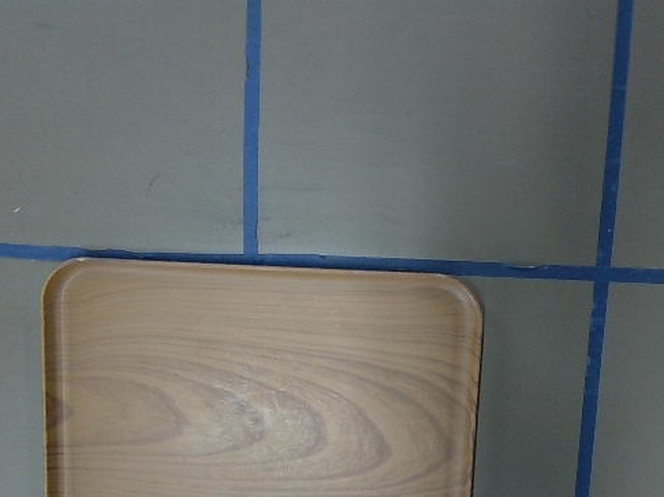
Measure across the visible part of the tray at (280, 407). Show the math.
Physical size ≈ 31.5 cm
Opposite edges: (46, 409), (474, 429)
Size in pixels = √((474 - 46)² + (429 - 409)²) = 428 px
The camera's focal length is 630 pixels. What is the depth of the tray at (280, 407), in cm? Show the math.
Distance = focal length × physical size / size in pixels = 630 × 31.5 / 428 = 46.4 cm
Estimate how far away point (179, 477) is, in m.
0.472
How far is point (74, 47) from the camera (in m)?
0.439
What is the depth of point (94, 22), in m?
0.436
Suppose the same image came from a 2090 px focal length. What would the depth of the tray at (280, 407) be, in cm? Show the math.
Distance = focal length × physical size / size in pixels = 2090 × 31.5 / 428 = 153.8 cm
